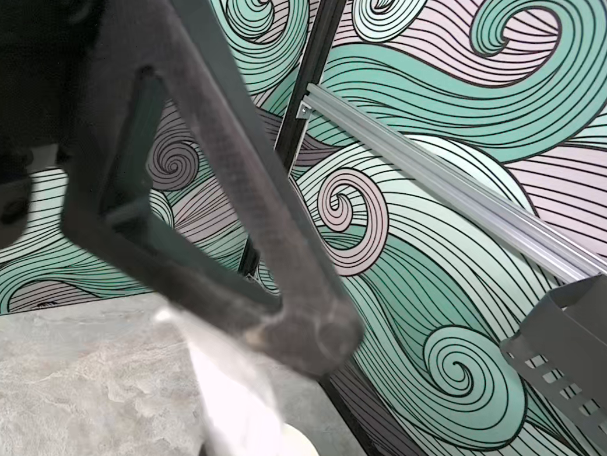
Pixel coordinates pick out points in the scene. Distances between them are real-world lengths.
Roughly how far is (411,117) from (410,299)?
0.244m

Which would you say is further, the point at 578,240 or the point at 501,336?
the point at 501,336

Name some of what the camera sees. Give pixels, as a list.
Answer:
- white paper strip [231, 414]

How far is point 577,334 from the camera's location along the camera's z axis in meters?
0.330

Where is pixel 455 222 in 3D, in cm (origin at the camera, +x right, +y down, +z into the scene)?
(18.9, -0.6, 56.8)

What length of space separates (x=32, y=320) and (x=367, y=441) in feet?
1.893

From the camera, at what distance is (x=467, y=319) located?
22.29 inches

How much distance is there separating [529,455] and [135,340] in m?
0.554

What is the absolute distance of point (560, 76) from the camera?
0.473 meters

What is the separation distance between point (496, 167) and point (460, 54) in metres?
0.140

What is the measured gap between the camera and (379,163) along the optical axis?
645 mm

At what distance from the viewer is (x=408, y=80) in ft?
1.961

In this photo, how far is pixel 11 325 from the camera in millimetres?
544

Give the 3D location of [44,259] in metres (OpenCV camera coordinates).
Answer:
(-0.446, 0.051, 0.606)

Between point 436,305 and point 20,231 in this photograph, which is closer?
point 20,231

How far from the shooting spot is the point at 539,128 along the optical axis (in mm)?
489

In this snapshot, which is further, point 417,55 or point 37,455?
point 417,55

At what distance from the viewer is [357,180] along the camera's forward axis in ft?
2.232
